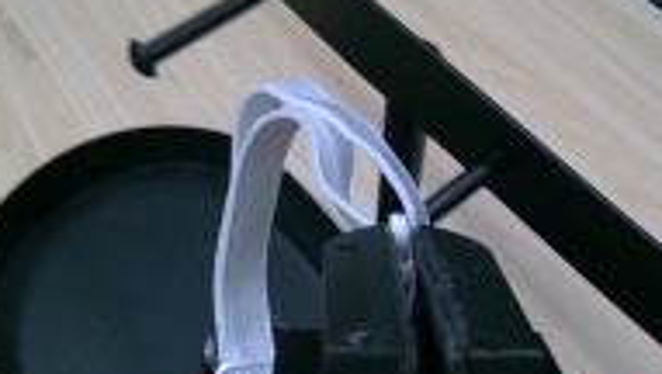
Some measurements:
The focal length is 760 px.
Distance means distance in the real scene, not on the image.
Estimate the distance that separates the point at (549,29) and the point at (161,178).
approximately 229 mm
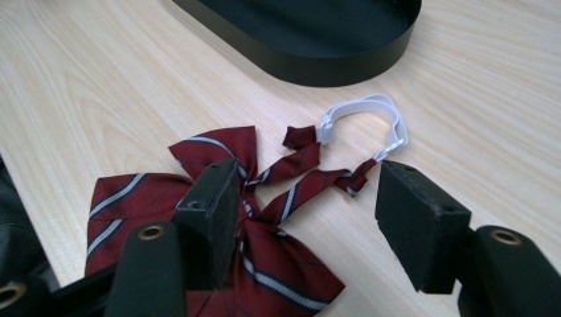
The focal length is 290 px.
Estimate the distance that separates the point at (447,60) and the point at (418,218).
approximately 209 mm
